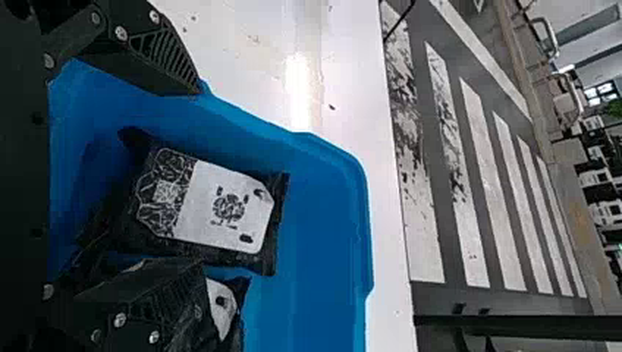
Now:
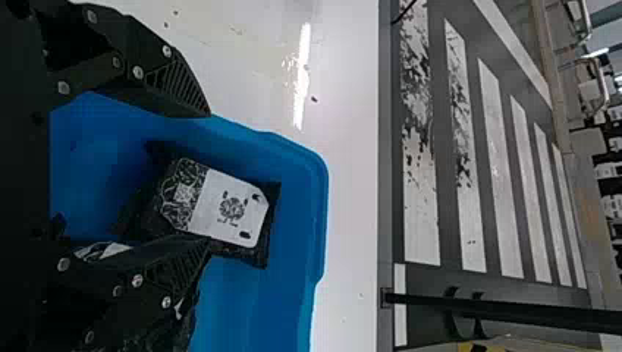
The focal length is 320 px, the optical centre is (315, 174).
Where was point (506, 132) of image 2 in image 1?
[493, 146]
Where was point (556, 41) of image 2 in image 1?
[528, 59]
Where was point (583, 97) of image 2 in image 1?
[558, 110]
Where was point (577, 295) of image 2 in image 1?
[578, 305]
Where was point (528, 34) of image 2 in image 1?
[502, 54]
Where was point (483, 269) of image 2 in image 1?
[486, 283]
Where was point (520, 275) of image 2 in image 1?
[522, 287]
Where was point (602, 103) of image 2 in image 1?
[577, 114]
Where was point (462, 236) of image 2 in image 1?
[463, 252]
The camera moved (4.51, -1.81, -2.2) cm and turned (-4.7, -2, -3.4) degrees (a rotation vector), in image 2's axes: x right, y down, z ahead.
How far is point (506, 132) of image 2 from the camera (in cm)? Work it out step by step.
Same point in image 1: (493, 146)
Lens distortion: small
Without the rotation = (493, 146) rotated by (4.7, 2, 3.4) degrees = (512, 130)
Disparity in x = 512 − 506 = 6 px, too small to triangulate
Depth ≈ 350.6 cm
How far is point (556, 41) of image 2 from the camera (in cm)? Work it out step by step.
Same point in image 1: (528, 59)
Lens distortion: small
Without the rotation = (528, 59) rotated by (4.7, 2, 3.4) degrees = (560, 39)
Disparity in x = 560 − 556 = 4 px, too small to triangulate
Depth ≈ 579.8 cm
